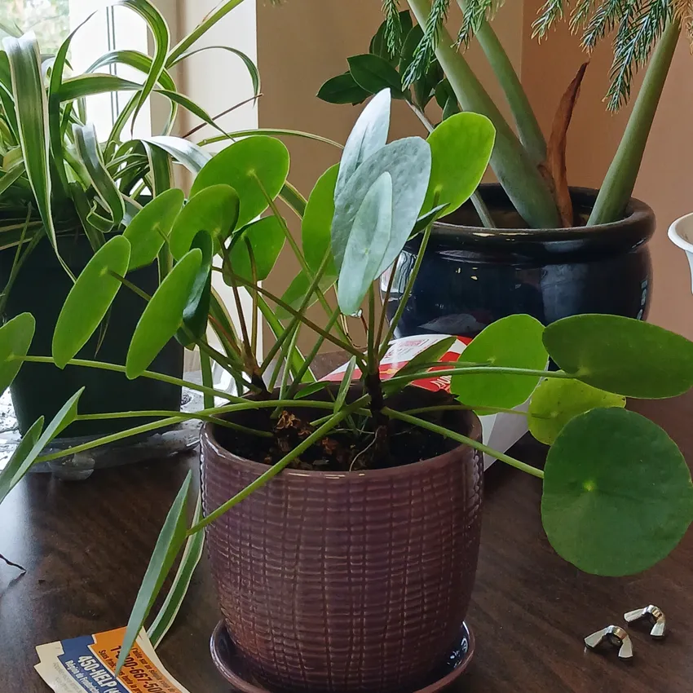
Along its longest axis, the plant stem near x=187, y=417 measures 16.8 cm.
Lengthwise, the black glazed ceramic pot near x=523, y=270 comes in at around 22.0 cm.
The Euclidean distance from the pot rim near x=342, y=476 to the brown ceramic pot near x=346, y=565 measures 4.6 cm.
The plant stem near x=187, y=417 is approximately 0.3 cm in width.
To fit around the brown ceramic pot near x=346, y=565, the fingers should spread 13.4 cm.
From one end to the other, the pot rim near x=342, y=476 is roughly 13.8 cm.
